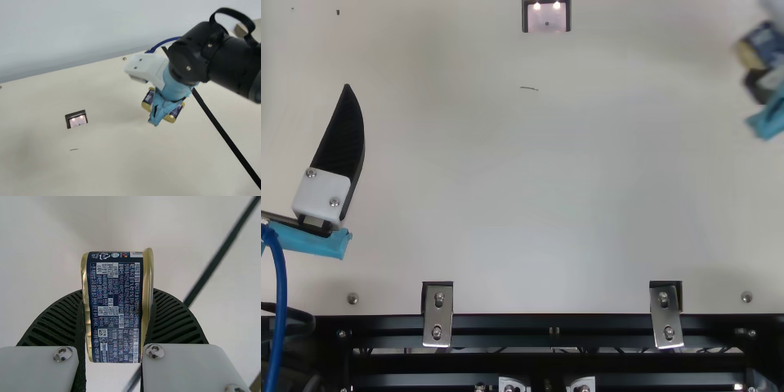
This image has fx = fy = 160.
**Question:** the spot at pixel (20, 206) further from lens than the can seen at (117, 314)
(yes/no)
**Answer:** yes

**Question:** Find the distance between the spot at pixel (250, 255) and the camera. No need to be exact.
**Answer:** 32 centimeters

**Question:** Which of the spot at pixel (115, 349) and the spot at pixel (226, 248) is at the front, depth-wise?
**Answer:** the spot at pixel (115, 349)

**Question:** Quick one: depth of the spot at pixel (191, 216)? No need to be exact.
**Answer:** 26 centimeters

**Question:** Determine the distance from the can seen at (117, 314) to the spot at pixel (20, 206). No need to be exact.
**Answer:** 19 centimeters

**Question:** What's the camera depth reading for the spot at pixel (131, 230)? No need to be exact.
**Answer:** 24 centimeters

